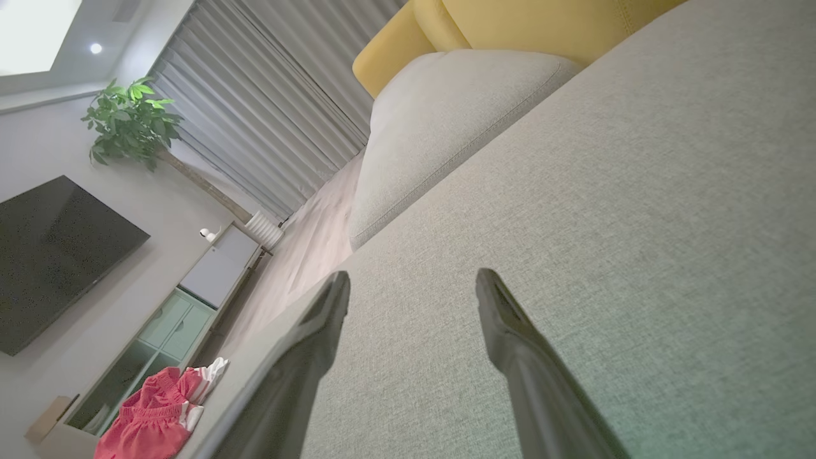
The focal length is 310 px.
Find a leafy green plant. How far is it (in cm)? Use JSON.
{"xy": [127, 122], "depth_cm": 253.7}
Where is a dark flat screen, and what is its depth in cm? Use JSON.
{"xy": [57, 255], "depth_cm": 190.8}
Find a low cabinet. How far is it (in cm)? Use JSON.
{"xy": [165, 331], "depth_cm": 195.2}
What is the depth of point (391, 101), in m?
1.487
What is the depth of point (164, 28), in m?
2.923
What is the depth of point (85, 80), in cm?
289.3
